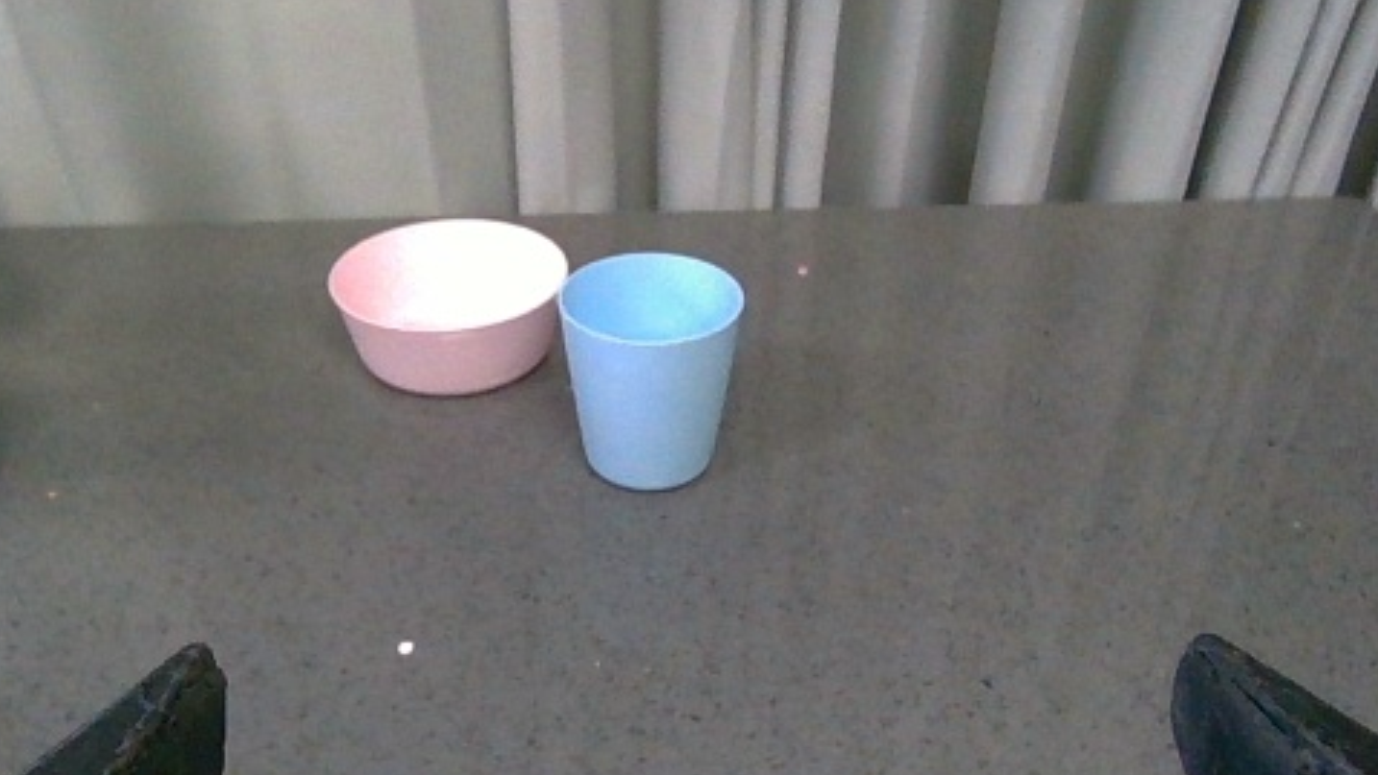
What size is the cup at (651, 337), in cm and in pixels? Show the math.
Actual span ≈ 10.2 cm
Edges: (651, 254), (651, 488)
Apparent span = 488 − 254 = 234 px
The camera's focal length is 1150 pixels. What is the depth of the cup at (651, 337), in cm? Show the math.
Depth = focal length × actual span / apparent span = 1150 × 10.2 / 234 = 50.1 cm
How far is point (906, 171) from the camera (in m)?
0.742
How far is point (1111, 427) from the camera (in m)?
0.532
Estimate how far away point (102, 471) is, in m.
0.514
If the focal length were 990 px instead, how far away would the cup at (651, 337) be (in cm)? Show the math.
Depth = focal length × actual span / apparent span = 990 × 10.2 / 234 = 43.2 cm
